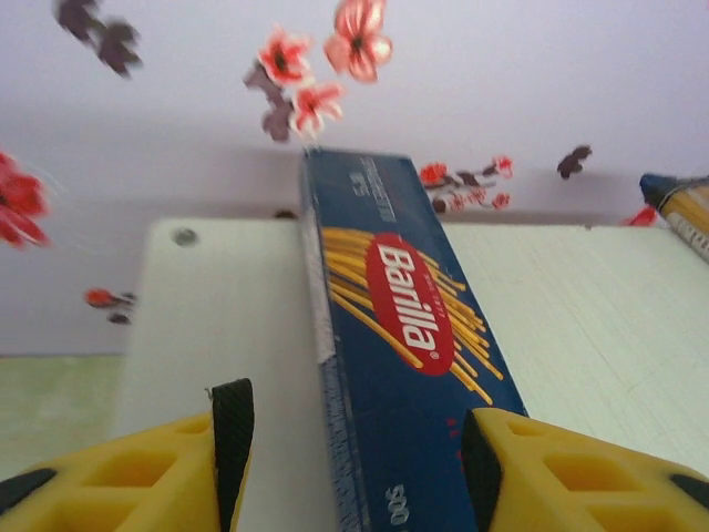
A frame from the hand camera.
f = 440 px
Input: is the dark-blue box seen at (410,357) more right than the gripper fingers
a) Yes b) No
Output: a) Yes
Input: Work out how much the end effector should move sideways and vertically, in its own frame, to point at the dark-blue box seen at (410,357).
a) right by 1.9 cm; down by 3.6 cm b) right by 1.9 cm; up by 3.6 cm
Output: a) right by 1.9 cm; down by 3.6 cm
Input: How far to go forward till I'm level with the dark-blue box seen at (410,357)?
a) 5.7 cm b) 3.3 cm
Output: a) 5.7 cm
